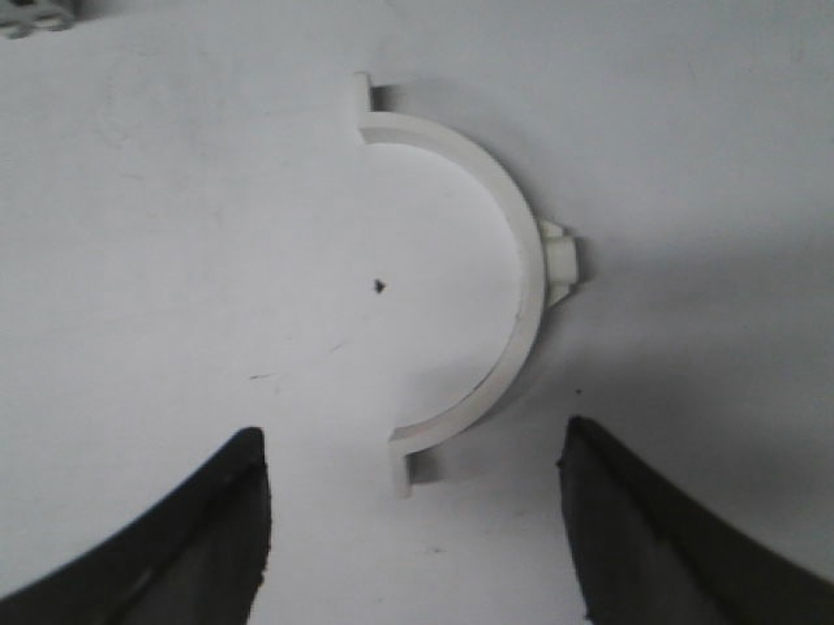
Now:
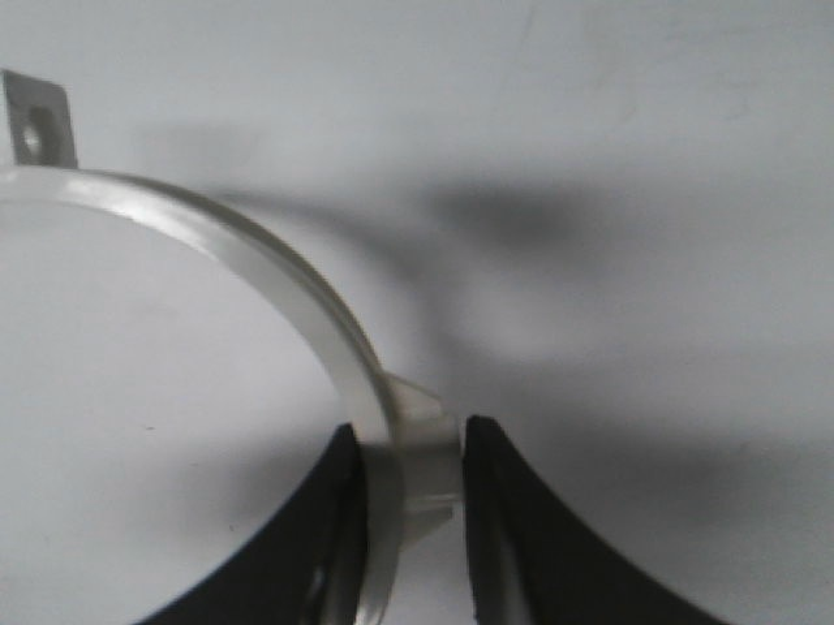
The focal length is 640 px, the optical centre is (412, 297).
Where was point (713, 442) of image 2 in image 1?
out of view
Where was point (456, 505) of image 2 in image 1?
on the gripper
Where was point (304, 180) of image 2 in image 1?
out of view
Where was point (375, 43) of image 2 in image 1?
out of view
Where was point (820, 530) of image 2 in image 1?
[41, 472]
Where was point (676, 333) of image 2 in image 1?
out of view
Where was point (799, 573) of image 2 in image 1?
[28, 503]
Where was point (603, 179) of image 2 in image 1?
out of view
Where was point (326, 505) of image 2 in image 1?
on the gripper
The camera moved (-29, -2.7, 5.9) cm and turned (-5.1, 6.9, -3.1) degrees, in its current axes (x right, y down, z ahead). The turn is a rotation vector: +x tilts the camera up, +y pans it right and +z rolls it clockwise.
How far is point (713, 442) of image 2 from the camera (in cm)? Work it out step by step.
Same point in image 1: out of view, so can't triangulate
Estimated depth ≈ 17.6 cm
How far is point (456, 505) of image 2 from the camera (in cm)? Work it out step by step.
Same point in image 1: it moves with the camera, so can't triangulate
Estimated depth ≈ 8.5 cm
